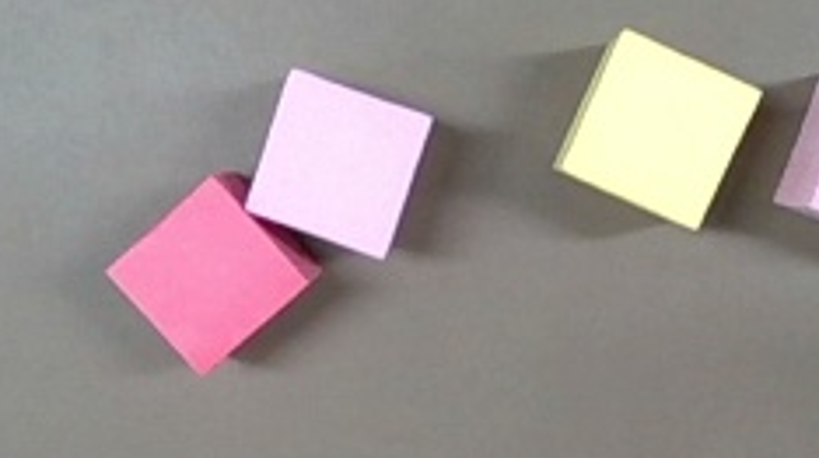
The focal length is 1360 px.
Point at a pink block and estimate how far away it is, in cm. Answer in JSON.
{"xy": [211, 270], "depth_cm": 55.7}
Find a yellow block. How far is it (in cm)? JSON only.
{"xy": [663, 120], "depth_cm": 53.8}
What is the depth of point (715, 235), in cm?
60.9
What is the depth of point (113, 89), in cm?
60.2
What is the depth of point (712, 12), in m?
0.59
